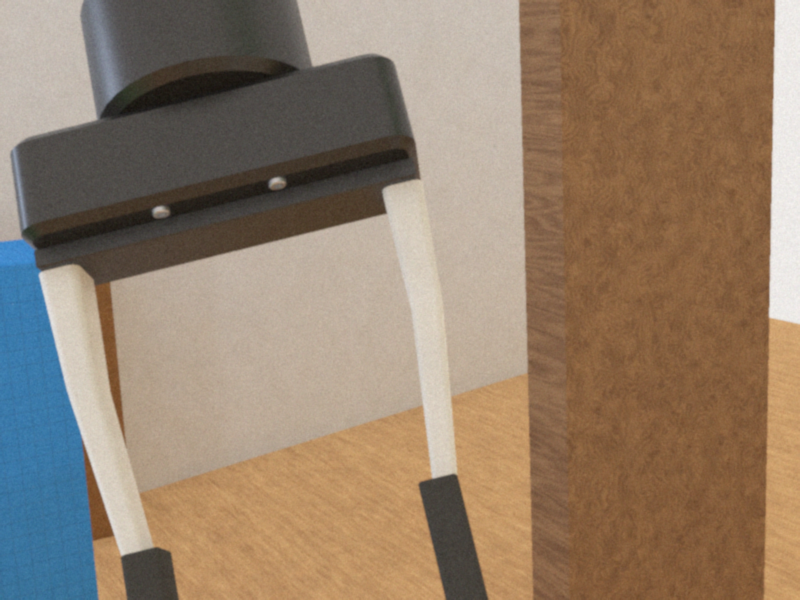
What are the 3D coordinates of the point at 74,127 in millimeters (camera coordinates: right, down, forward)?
(-94, -50, 331)

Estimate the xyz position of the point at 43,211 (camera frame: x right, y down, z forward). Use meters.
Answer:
(-0.100, -0.025, 0.322)

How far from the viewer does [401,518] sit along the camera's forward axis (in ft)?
10.551

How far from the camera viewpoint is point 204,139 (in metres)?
0.325

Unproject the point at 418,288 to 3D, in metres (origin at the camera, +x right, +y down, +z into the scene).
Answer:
(0.005, -0.003, 0.323)

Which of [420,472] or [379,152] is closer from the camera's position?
[379,152]

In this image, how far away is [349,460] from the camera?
371.2 centimetres

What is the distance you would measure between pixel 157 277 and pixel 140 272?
3180 mm

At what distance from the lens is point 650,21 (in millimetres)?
2041

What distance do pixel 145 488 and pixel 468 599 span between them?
335.8 centimetres

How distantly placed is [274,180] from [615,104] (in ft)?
5.858

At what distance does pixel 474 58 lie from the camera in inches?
167.13

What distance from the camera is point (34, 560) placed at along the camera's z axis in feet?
6.817

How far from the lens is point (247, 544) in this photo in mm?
3087

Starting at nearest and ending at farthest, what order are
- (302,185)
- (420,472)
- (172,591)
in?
(172,591)
(302,185)
(420,472)

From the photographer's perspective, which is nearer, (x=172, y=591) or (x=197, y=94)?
(x=172, y=591)

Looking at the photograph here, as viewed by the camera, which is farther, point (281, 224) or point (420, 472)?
point (420, 472)

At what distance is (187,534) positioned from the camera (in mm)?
3173

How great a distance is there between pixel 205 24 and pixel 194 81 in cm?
1.6

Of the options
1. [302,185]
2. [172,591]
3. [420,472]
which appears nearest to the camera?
[172,591]

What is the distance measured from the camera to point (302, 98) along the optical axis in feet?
1.071

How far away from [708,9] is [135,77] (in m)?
1.949

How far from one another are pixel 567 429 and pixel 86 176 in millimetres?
1829
